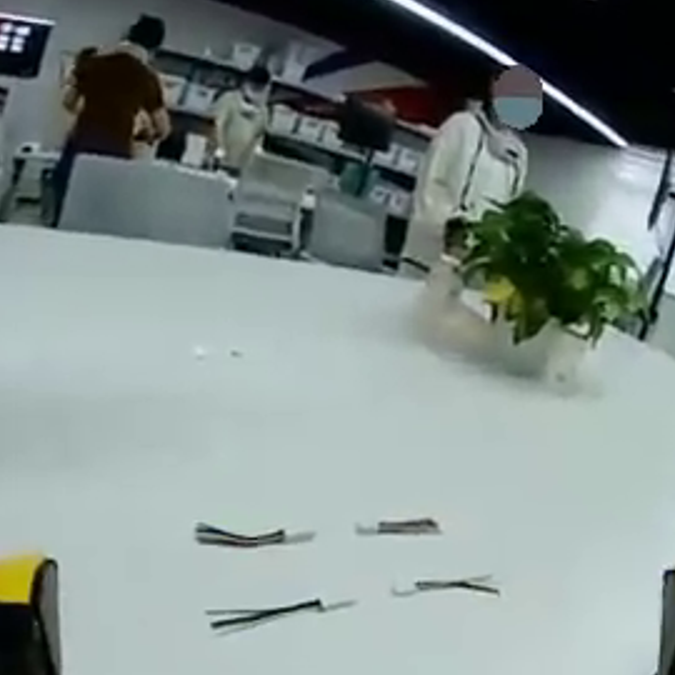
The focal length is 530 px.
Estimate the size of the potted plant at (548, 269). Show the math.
Real span ≈ 30.5 cm
Endpoints: (509, 204), (593, 343)
Span in pixels = sqrt((593 - 509)^2 + (343 - 204)^2) = 162 px
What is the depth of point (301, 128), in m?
5.759
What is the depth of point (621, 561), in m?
0.448
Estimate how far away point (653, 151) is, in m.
5.023
